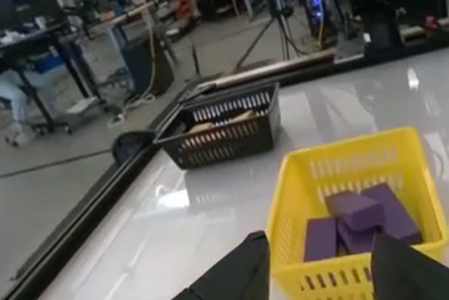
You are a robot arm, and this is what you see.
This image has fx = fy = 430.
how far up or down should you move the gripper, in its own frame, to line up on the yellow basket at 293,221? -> down: 9.6 centimetres
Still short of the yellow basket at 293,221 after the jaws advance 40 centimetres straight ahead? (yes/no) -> no
